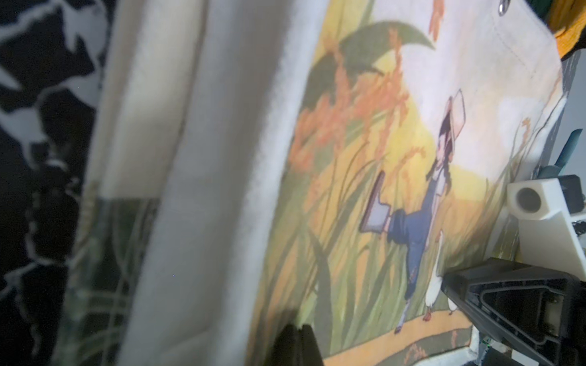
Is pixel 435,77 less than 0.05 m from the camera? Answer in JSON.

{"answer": false}

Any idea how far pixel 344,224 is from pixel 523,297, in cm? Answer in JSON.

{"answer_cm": 19.5}

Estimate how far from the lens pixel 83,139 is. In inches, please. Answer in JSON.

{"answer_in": 2.1}

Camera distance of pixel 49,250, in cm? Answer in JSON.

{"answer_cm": 5.4}

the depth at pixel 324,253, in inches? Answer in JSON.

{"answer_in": 4.2}

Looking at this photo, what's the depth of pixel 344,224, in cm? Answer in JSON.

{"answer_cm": 10.8}

